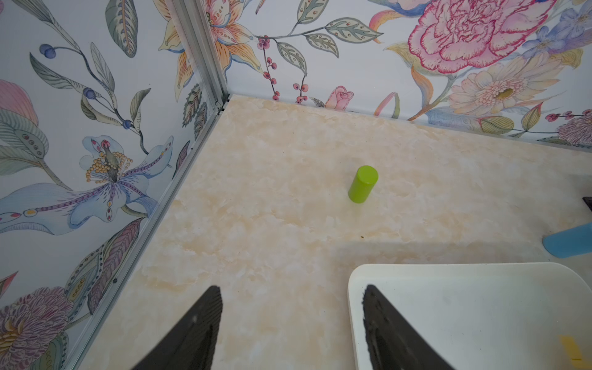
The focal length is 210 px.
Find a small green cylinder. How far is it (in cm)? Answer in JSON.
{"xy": [367, 175], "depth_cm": 28.7}
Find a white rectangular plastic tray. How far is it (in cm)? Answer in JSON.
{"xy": [492, 315], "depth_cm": 25.1}
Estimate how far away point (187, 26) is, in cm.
36.4
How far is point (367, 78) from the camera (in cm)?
39.9
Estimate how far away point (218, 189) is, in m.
0.342
